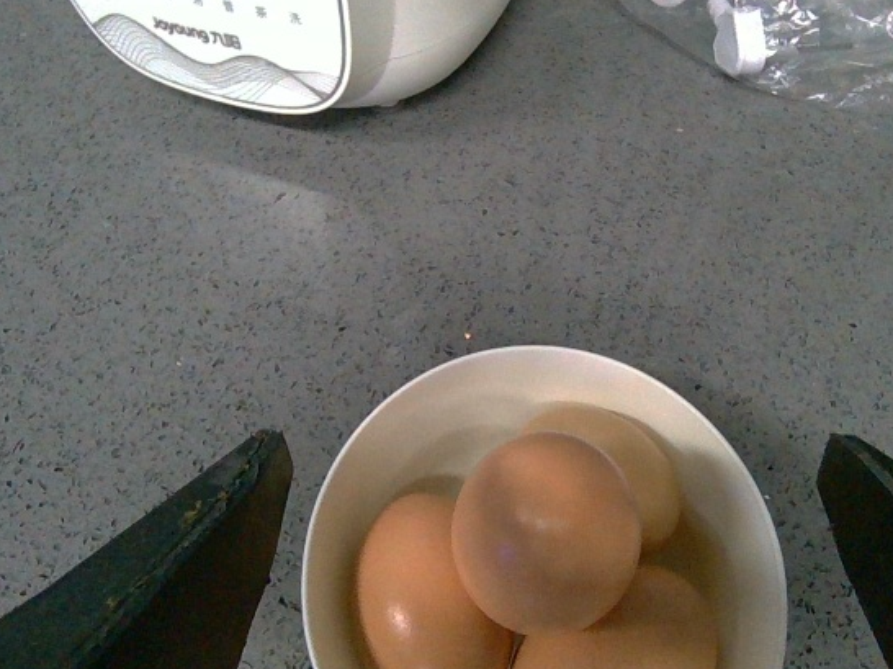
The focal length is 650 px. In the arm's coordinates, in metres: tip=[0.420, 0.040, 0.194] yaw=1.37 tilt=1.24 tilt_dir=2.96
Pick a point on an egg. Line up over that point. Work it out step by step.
Egg: at (547, 519)
Spot straight below the gripper: (536, 539)
Gap right in the image ≈ 0.002 m
Gap up in the image ≈ 0.004 m
Image right, in the arm's axes = (cos(yaw), sin(yaw)) = (cos(1.37), sin(1.37)) = (0.199, 0.980)
Image up, in the arm's axes = (-sin(yaw), cos(yaw)) = (-0.980, 0.199)
Move = gap right × image right + gap up × image up = 0.002 × (0.199, 0.980) + 0.004 × (-0.980, 0.199) = (-0.004, 0.003) m
Target = tip + move = (0.420, 0.040) + (-0.004, 0.003) = (0.416, 0.043) m
Distance to move = √((-0.004)² + 0.003²) = 0.005 m
Already lined up (within 0.02 m)? 0.005 < 0.02, so yes
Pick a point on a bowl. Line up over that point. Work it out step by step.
Bowl: at (427, 435)
Spot straight below the gripper: (536, 539)
Gap right in the image ≈ -0.029 m
Gap up in the image ≈ 0.049 m
Image right, in the arm's axes = (cos(yaw), sin(yaw)) = (cos(1.37), sin(1.37)) = (0.199, 0.980)
Image up, in the arm's axes = (-sin(yaw), cos(yaw)) = (-0.980, 0.199)
Move = gap right × image right + gap up × image up = -0.029 × (0.199, 0.980) + 0.049 × (-0.980, 0.199) = (-0.054, -0.019) m
Target = tip + move = (0.420, 0.040) + (-0.054, -0.019) = (0.366, 0.021) m
Distance to move = √((-0.054)² + (-0.019)²) = 0.057 m
Already lined up (within 0.02 m)? 0.057 ≥ 0.02, so no
